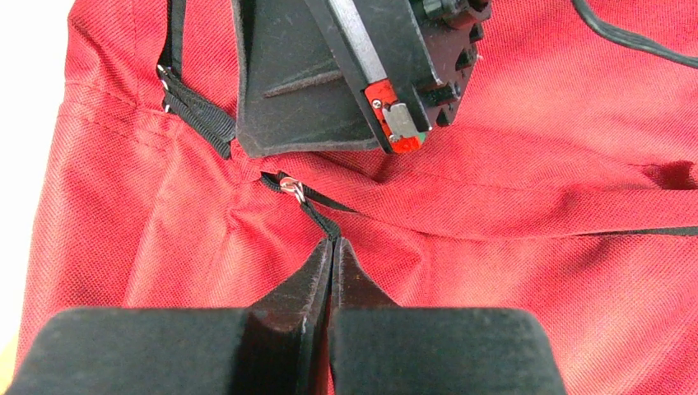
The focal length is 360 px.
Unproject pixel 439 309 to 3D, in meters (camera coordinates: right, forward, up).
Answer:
(0.008, 0.034, -0.010)

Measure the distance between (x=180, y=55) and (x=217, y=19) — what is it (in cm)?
2.5

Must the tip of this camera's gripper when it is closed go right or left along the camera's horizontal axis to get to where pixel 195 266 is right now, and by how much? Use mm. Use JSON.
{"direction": "left", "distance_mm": 62}

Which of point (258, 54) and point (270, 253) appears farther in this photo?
point (270, 253)

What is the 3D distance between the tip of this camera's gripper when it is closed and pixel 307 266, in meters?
0.040

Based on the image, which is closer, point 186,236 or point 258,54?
point 258,54

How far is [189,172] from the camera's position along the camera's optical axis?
0.170 meters

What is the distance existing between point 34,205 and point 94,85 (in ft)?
0.370

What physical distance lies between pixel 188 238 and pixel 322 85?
9.6 centimetres

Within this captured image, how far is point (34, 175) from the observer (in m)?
0.215

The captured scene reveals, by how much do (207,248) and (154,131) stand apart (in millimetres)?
61

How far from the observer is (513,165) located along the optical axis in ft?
0.549

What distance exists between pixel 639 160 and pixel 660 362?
0.091m

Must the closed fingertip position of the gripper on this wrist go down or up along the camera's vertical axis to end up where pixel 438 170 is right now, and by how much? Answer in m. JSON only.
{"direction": "up", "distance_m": 0.033}

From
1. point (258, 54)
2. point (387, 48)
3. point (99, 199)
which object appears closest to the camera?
point (387, 48)

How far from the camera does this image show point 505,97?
17.2cm

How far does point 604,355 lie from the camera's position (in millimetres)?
147

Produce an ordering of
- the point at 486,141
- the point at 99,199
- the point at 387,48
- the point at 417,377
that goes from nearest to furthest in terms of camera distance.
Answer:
the point at 417,377 < the point at 387,48 < the point at 99,199 < the point at 486,141

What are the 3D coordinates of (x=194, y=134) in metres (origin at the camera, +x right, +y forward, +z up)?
(-0.077, 0.173, 0.033)

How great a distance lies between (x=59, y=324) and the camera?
0.033 meters

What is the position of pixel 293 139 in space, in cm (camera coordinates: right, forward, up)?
(-2.3, 13.9, 2.4)

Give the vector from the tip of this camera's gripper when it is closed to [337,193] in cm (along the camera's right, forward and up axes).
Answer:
(0.1, 1.0, 2.2)

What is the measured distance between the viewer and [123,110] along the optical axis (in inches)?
6.22

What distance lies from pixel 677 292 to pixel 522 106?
102 mm

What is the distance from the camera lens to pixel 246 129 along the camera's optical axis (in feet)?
0.486

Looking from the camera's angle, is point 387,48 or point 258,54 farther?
point 258,54

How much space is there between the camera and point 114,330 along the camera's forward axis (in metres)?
0.032
